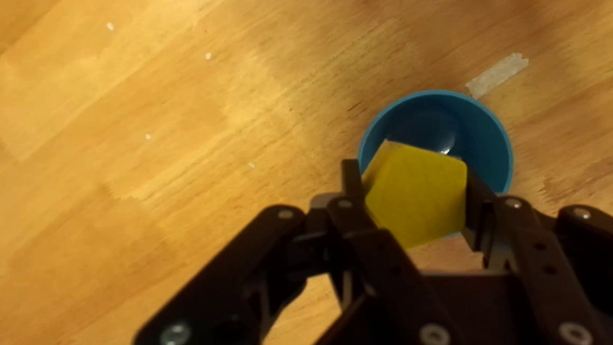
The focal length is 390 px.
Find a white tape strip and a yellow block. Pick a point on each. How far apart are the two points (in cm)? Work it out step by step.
White tape strip: at (511, 65), depth ≈ 27.5 cm
Yellow block: at (414, 177), depth ≈ 14.7 cm
Offset across the image ≈ 11.8 cm
Depth offset = 27.5 − 14.7 = 12.8 cm
Straight-line distance = √(offset across the image² + depth offset²) = √(11.8² + 12.8²) = 17.4 cm
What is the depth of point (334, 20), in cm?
29.1
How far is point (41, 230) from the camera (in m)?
0.369
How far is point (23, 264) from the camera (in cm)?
37.9
